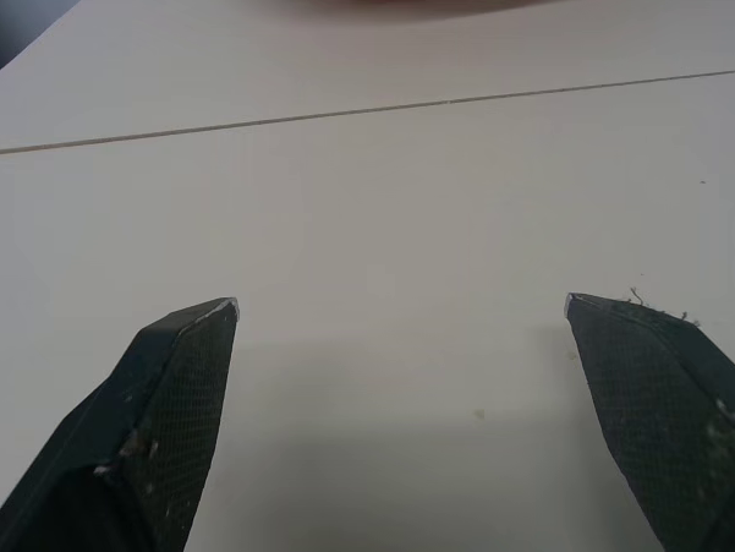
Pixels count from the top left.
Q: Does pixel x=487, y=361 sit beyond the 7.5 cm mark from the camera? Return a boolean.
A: true
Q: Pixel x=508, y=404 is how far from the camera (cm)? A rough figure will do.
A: 11 cm
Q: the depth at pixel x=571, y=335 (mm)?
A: 113 mm
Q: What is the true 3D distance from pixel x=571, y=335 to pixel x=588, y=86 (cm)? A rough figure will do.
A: 14 cm
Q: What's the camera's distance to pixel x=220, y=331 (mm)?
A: 91 mm
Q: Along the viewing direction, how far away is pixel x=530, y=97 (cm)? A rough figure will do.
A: 21 cm
